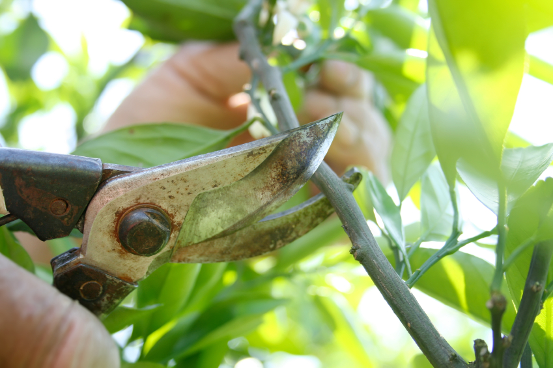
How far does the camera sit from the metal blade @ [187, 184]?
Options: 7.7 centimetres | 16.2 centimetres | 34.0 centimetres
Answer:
16.2 centimetres
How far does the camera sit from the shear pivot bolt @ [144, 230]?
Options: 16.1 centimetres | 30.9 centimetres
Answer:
16.1 centimetres
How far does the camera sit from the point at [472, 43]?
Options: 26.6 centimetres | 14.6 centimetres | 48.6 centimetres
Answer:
14.6 centimetres
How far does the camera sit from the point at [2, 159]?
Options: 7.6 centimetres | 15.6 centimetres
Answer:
15.6 centimetres
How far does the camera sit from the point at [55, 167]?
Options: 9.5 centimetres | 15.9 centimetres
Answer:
15.9 centimetres
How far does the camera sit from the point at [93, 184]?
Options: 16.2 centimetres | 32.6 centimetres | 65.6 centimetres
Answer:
16.2 centimetres
